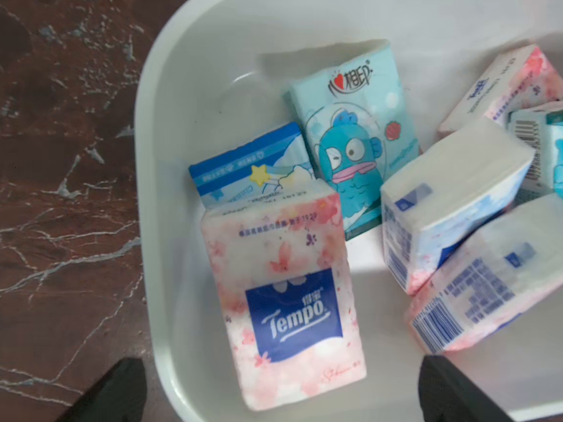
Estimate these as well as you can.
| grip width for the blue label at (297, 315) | 3.3 cm. |
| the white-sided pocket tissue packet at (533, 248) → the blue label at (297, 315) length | 9.1 cm. |
